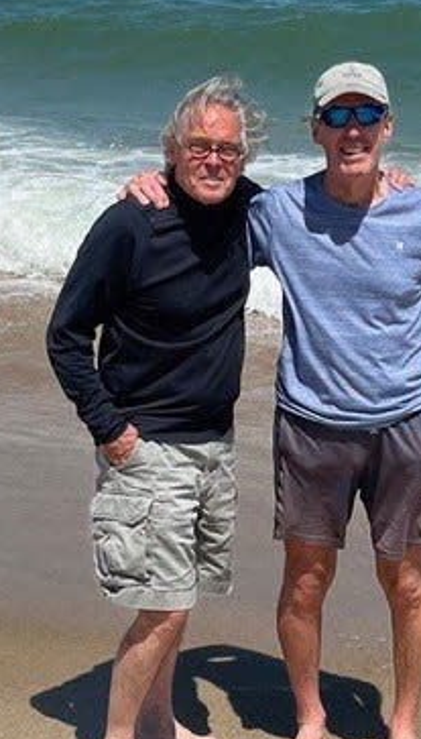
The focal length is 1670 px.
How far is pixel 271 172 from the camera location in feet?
36.3

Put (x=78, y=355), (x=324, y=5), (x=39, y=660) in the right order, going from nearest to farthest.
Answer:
(x=78, y=355) → (x=39, y=660) → (x=324, y=5)

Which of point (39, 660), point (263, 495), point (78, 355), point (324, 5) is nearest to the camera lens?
point (78, 355)

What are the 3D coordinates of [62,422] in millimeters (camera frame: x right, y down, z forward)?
(-596, 212, 6745)

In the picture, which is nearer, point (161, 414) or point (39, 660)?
point (161, 414)

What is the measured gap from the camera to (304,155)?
466 inches

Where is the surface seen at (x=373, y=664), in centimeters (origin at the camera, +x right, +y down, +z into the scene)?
(45, 81, 461)

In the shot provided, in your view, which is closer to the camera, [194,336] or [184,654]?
[194,336]

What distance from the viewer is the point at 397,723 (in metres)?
4.06

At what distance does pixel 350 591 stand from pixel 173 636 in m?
1.25

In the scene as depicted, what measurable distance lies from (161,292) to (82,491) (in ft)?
7.58

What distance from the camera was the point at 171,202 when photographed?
3.74 m

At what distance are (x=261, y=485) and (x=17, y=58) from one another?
1245 cm

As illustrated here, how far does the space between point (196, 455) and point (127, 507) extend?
20 cm

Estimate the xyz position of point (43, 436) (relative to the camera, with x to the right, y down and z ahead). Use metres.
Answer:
(-0.65, 0.26, 6.55)

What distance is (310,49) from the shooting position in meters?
17.5

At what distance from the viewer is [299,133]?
12.9m

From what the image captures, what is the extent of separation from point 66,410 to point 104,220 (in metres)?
3.31

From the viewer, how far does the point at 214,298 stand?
3.77 metres

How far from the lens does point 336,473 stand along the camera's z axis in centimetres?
389

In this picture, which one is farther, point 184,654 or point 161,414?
point 184,654

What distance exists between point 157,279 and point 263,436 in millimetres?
2897

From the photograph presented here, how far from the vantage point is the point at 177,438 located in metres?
3.81
